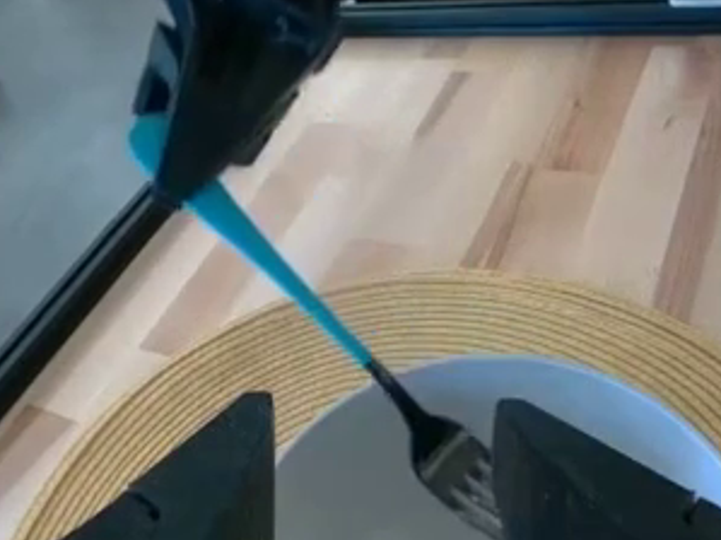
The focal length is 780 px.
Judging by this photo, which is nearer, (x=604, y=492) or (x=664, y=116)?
(x=604, y=492)

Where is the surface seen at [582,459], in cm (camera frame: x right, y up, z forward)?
(2.4, -2.1, 8.6)

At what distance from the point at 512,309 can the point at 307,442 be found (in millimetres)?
148

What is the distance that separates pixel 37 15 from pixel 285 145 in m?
3.196

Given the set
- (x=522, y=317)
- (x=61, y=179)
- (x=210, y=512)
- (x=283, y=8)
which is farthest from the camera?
(x=61, y=179)

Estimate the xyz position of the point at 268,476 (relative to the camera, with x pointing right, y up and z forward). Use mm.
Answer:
(-11, -25, 92)

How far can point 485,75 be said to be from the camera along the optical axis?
0.562m

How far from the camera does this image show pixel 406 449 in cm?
31.5

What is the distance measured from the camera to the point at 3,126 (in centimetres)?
264.0

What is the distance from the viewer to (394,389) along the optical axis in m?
0.283

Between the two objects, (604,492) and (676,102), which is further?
(676,102)

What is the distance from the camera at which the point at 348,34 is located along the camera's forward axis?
65.2 centimetres

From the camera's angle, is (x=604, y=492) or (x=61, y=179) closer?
(x=604, y=492)

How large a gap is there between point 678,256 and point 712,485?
0.576 feet

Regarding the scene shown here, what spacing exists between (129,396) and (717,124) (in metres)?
0.369

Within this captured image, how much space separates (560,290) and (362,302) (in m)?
0.103

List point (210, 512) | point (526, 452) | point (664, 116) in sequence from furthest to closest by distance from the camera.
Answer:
point (664, 116) > point (526, 452) > point (210, 512)

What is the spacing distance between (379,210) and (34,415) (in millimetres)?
234

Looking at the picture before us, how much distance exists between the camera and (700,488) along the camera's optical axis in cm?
25.3

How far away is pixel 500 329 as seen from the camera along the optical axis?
0.390 meters

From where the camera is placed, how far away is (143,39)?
2869 mm

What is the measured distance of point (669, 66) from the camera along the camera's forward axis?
516 millimetres

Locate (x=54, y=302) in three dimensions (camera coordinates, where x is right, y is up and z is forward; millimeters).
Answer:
(-191, -20, 474)
